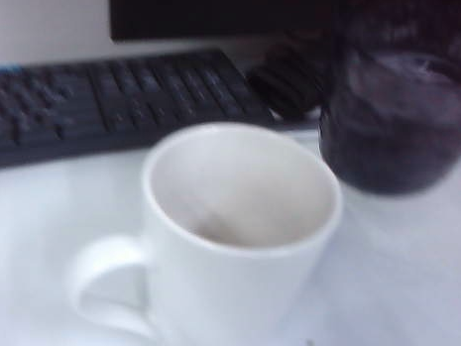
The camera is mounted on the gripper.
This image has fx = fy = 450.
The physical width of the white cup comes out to 77 mm.
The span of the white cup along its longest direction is 126 mm.
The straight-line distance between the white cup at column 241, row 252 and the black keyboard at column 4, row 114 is 295 mm.
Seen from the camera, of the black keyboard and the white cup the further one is the black keyboard.
